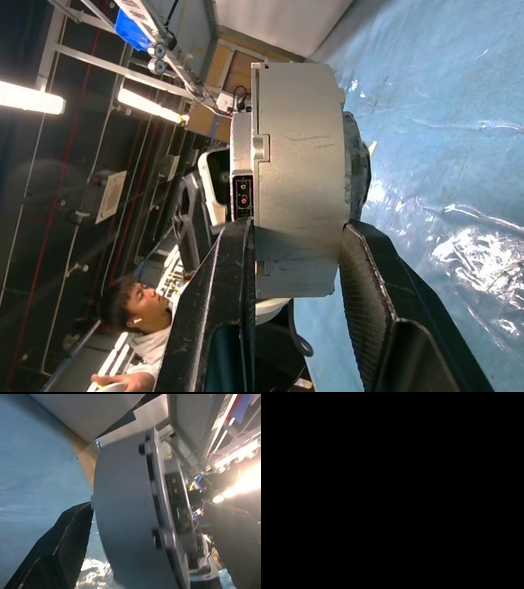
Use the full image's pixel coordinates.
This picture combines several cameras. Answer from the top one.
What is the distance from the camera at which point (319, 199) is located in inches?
3.61

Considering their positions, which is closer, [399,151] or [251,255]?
[251,255]

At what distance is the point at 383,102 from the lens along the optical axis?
423mm

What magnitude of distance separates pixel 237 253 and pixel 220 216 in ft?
0.348

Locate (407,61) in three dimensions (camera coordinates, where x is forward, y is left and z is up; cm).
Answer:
(39.4, -17.9, 16.8)

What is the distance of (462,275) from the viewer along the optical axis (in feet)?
0.674

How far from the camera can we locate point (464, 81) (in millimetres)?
271

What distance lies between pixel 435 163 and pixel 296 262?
0.740 ft

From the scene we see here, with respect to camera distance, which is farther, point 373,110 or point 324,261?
point 373,110

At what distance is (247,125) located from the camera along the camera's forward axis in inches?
4.37

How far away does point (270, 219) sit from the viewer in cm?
9.3

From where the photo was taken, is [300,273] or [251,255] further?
[300,273]

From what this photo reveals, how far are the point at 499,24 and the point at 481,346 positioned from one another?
24.0 cm

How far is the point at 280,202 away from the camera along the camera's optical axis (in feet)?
0.302

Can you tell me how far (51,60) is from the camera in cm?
114.8

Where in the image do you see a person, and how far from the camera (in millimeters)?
[135, 314], 1021 millimeters

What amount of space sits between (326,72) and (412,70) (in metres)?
0.327

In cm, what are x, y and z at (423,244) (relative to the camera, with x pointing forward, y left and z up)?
(25.2, -12.7, -3.6)
